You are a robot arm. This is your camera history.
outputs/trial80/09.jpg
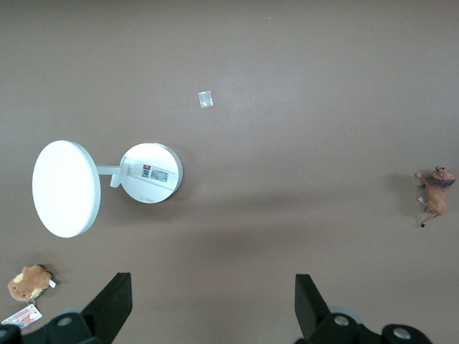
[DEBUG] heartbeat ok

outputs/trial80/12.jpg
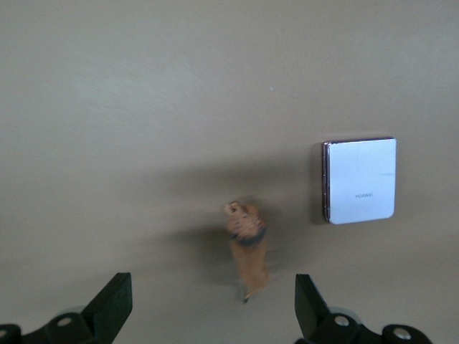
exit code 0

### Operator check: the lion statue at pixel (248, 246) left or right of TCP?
right

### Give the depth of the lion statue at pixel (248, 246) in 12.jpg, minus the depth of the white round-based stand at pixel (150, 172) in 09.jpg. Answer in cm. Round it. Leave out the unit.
-30

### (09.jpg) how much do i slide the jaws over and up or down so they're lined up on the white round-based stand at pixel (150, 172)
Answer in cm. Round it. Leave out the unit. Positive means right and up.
[-15, 3]

